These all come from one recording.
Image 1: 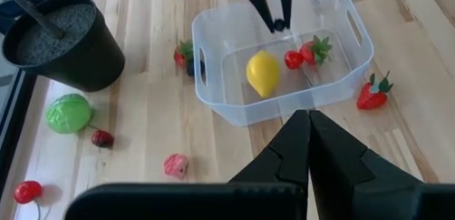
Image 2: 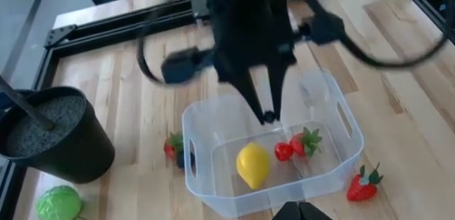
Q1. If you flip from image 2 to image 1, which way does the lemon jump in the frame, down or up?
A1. Up

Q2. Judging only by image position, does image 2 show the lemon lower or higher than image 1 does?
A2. Lower

